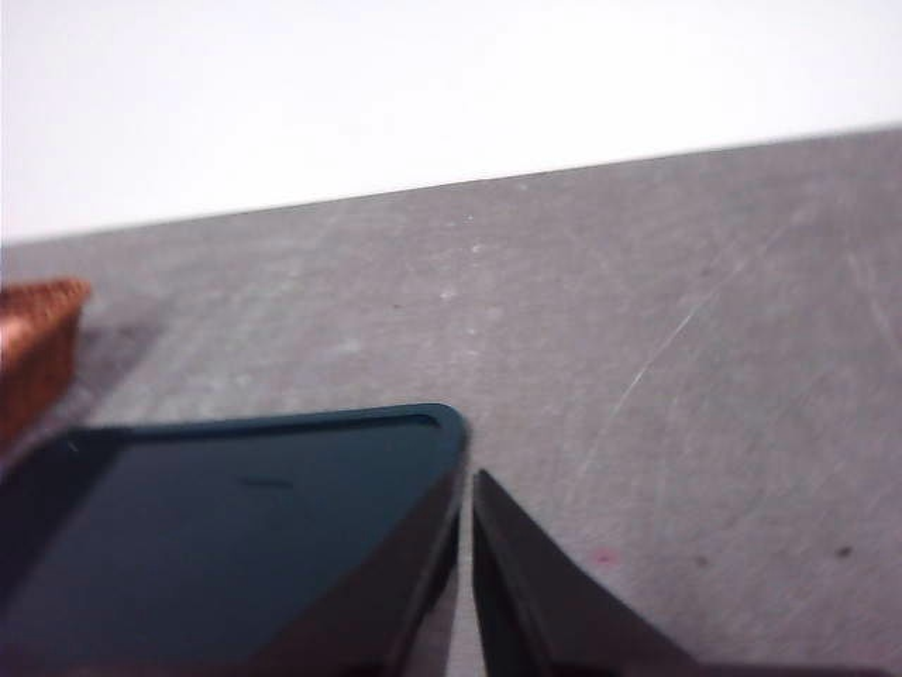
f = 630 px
Need the left-right offset of the black tray at [226, 522] wrt the fingertips. Measure in inches.
left: 4.5
Along the approach vector, what's the offset from the TCP to the basket at [35, 353] (inches)? Leave out the unit.
10.4
How much should the hand move up or down, in its own frame, to line up with the black tray at [226, 522] (inches)?
down: 4.8
How much reach is still needed along the approach axis to get level with the black tray at [226, 522] (inches)? Leave out the unit.
5.9
Which direction and how far sideways to align the fingertips with the basket at [35, 353] (inches)?
left: 10.5
